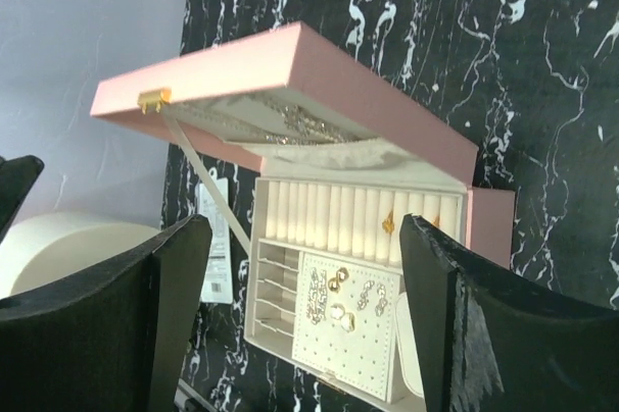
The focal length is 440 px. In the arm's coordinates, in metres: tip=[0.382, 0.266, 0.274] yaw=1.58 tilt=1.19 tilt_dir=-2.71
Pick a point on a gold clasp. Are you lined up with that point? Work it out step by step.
Gold clasp: at (154, 98)
Where the gripper would land if lowered straight down: (557, 226)
Gap right in the image ≈ -0.128 m
Gap up in the image ≈ 0.073 m
Image right, in the arm's axes = (cos(yaw), sin(yaw)) = (cos(1.58), sin(1.58)) = (-0.009, 1.000)
Image up, in the arm's axes = (-sin(yaw), cos(yaw)) = (-1.000, -0.009)
Move = gap right × image right + gap up × image up = -0.128 × (-0.009, 1.000) + 0.073 × (-1.000, -0.009) = (-0.072, -0.129) m
Target = tip + move = (0.382, 0.266) + (-0.072, -0.129) = (0.310, 0.137) m
Distance to move = √((-0.072)² + (-0.129)²) = 0.148 m
Lined up (within 0.02 m)? 0.148 ≥ 0.02, so no
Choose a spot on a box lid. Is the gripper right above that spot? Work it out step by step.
Box lid: at (311, 96)
Where the gripper would land if lowered straight down: (557, 226)
Gap right in the image ≈ -0.021 m
Gap up in the image ≈ 0.054 m
Image right, in the arm's axes = (cos(yaw), sin(yaw)) = (cos(1.58), sin(1.58)) = (-0.009, 1.000)
Image up, in the arm's axes = (-sin(yaw), cos(yaw)) = (-1.000, -0.009)
Move = gap right × image right + gap up × image up = -0.021 × (-0.009, 1.000) + 0.054 × (-1.000, -0.009) = (-0.054, -0.021) m
Target = tip + move = (0.382, 0.266) + (-0.054, -0.021) = (0.328, 0.245) m
Distance to move = √((-0.054)² + (-0.021)²) = 0.058 m
Lined up (within 0.02 m)? 0.058 ≥ 0.02, so no
